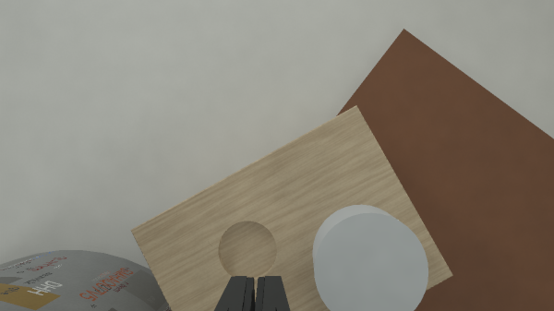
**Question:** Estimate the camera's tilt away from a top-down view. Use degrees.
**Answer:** 4

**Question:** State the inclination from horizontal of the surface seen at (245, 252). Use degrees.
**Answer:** 0

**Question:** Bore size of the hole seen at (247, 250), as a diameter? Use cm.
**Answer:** 2

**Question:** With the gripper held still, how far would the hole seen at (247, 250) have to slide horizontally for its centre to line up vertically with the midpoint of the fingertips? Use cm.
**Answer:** 1

